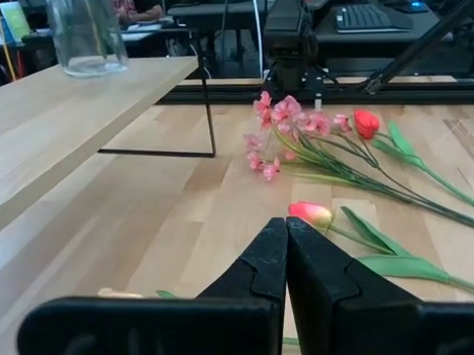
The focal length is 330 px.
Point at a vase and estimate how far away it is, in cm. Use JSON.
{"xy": [87, 37], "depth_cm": 32.7}
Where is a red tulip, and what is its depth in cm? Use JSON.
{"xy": [366, 121], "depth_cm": 49.7}
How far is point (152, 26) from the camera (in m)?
2.04
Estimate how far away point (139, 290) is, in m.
0.29
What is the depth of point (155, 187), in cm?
43.7
